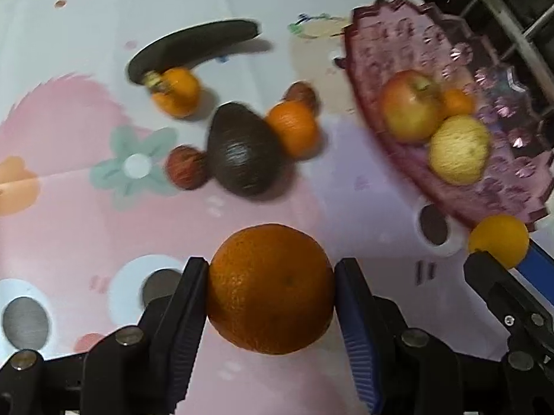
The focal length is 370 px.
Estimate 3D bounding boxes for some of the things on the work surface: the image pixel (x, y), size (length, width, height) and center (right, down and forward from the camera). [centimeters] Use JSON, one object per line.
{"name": "brown lychee", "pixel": [186, 166], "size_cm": [3.0, 2.8, 2.7], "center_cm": [-6.8, -2.8, 26.9]}

